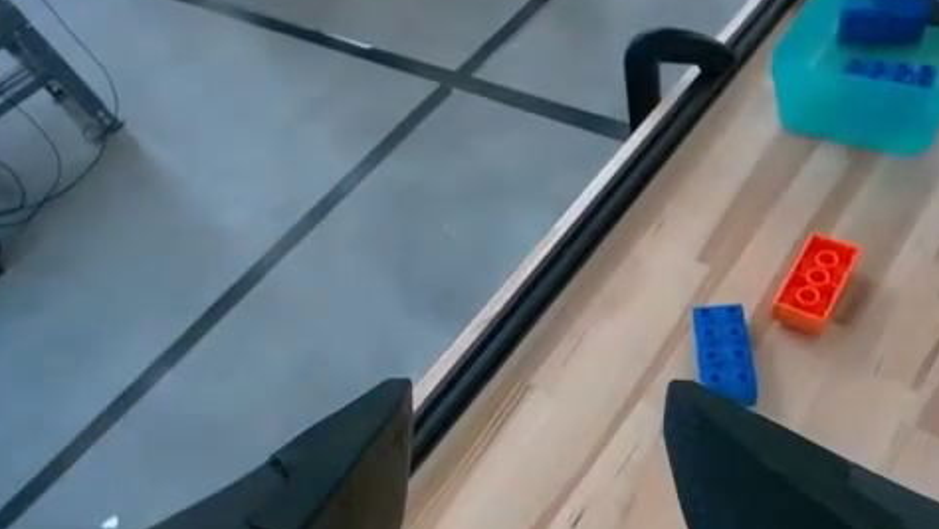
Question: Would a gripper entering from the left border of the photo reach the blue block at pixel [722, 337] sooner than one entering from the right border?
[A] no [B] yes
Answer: A

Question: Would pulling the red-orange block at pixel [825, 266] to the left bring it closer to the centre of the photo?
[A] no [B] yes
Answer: B

